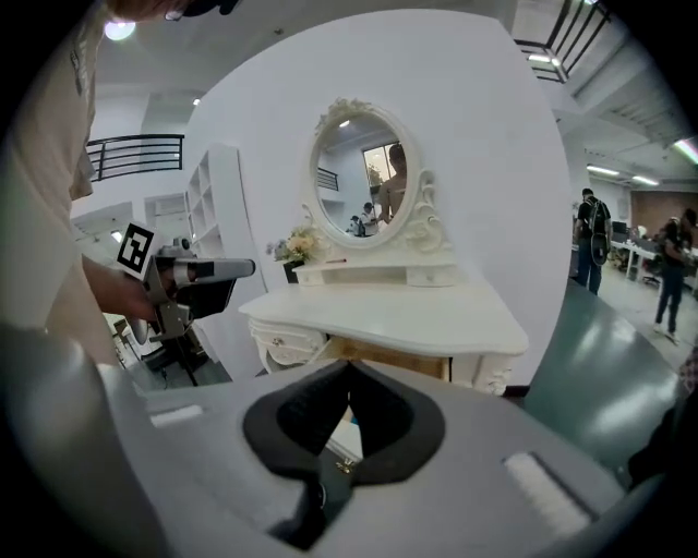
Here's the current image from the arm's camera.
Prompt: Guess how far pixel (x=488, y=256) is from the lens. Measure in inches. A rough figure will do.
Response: 22 inches.

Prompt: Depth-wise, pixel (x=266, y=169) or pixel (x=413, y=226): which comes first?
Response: Pixel (x=413, y=226).

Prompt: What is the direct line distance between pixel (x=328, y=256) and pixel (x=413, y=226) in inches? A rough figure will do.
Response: 18 inches.

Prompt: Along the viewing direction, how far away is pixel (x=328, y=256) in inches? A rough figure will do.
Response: 34 inches.

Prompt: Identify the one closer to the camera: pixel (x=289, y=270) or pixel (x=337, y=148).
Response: Pixel (x=337, y=148).

